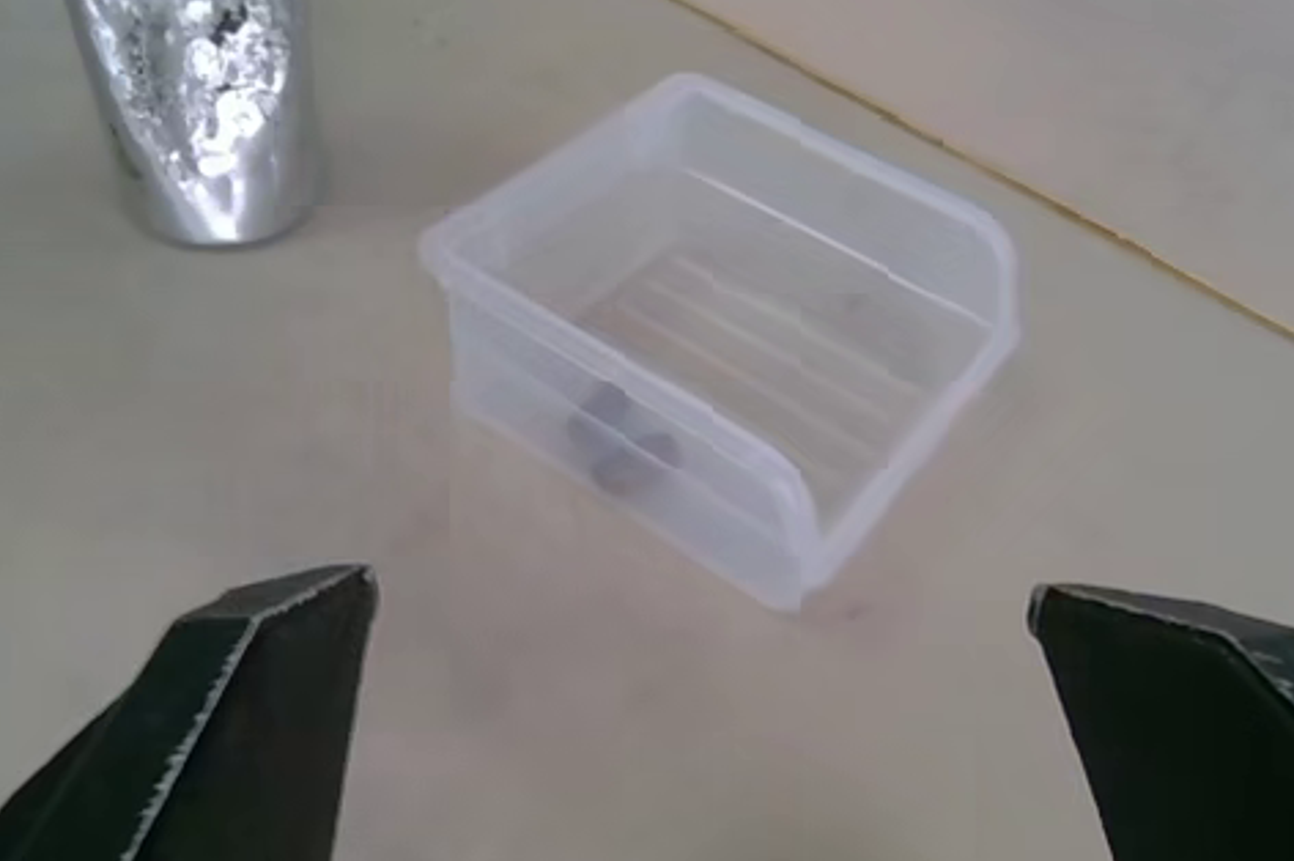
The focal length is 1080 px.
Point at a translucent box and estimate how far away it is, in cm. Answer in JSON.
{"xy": [719, 313], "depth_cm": 28.9}
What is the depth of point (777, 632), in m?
0.23
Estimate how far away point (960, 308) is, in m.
0.28
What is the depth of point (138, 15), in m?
0.25
